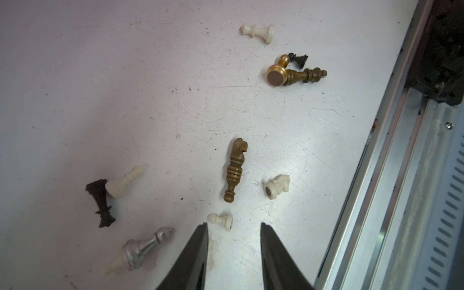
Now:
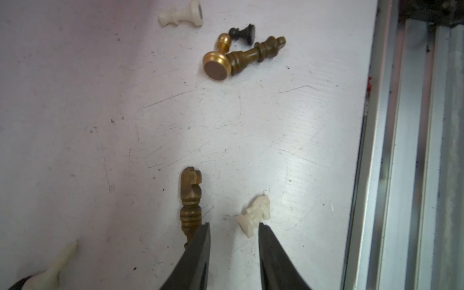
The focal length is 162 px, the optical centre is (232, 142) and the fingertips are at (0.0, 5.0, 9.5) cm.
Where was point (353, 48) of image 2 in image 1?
[370, 94]
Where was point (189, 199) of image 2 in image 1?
[237, 159]
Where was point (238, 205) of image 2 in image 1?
[266, 176]
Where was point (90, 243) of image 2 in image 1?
[153, 171]
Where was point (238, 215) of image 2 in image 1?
[265, 183]
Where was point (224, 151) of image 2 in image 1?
[265, 136]
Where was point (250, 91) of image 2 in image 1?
[292, 100]
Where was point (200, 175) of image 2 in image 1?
[247, 146]
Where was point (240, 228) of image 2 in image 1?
[265, 192]
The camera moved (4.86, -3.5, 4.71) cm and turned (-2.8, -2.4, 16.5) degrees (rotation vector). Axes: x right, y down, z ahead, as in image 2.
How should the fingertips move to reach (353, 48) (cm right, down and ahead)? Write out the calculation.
Match in image 1: (370, 94)
Lens distortion: small, but non-square pixels can throw off triangulation
Estimated depth ≈ 15.6 cm
Right of the camera ≈ 11.7 cm
Down from the camera ≈ -8.5 cm
Offset = (right, down, depth) - fingertips = (11.7, -8.5, 15.6) - (0.0, 5.0, 9.5) = (11.7, -13.5, 6.1) cm
Would the fingertips close on that exact spot? no
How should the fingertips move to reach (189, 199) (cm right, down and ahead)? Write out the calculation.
Match in image 1: (237, 159)
Lens distortion: small
With the camera's turn undone = (237, 159) rotated by (2.8, 2.4, -16.5) degrees = (247, 148)
Disparity in x = 247 - 189 = 58 px
Pixels from centre = 247 - 232 = 15 px
Depth = (focal length * move right - pixels from centre * move ahead) / disparity = (162 * 4.86 - 15 * 4.71) / 58 = (787.32 - 70.65) / 58 = 716.67 / 58 = 12.4 cm
Right of the camera ≈ -3.3 cm
Down from the camera ≈ 4.0 cm
Offset = (right, down, depth) - fingertips = (-3.3, 4.0, 12.4) - (0.0, 5.0, 9.5) = (-3.3, -1.0, 2.9) cm
Would the fingertips close on that exact spot? no
